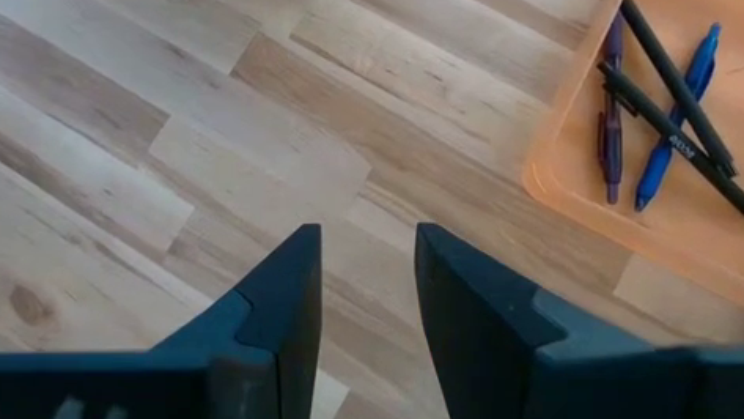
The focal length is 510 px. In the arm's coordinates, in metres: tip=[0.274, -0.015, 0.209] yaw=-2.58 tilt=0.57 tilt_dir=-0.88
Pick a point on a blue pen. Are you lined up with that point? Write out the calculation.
Blue pen: at (702, 63)
Spot straight below the gripper: (374, 258)
Offset right in the image ≈ 0.219 m
Offset up in the image ≈ 0.126 m
Image right, in the arm's axes = (cos(yaw), sin(yaw)) = (cos(-2.58), sin(-2.58)) = (-0.846, -0.533)
Image up, in the arm's axes = (-sin(yaw), cos(yaw)) = (0.533, -0.846)
Move = offset right × image right + offset up × image up = 0.219 × (-0.846, -0.533) + 0.126 × (0.533, -0.846) = (-0.118, -0.223) m
Goal = tip + move = (0.274, -0.015) + (-0.118, -0.223) = (0.156, -0.238) m
Length of the move = √((-0.118)² + (-0.223)²) = 0.252 m
Lined up (within 0.02 m)? 0.252 ≥ 0.02, so no
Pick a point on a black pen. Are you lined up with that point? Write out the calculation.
Black pen: at (633, 98)
Spot straight below the gripper: (374, 258)
Offset right in the image ≈ 0.162 m
Offset up in the image ≈ 0.096 m
Image right, in the arm's axes = (cos(yaw), sin(yaw)) = (cos(-2.58), sin(-2.58)) = (-0.846, -0.533)
Image up, in the arm's axes = (-sin(yaw), cos(yaw)) = (0.533, -0.846)
Move = offset right × image right + offset up × image up = 0.162 × (-0.846, -0.533) + 0.096 × (0.533, -0.846) = (-0.086, -0.168) m
Goal = tip + move = (0.274, -0.015) + (-0.086, -0.168) = (0.188, -0.183) m
Length of the move = √((-0.086)² + (-0.168)²) = 0.189 m
Lined up (within 0.02 m)? 0.189 ≥ 0.02, so no
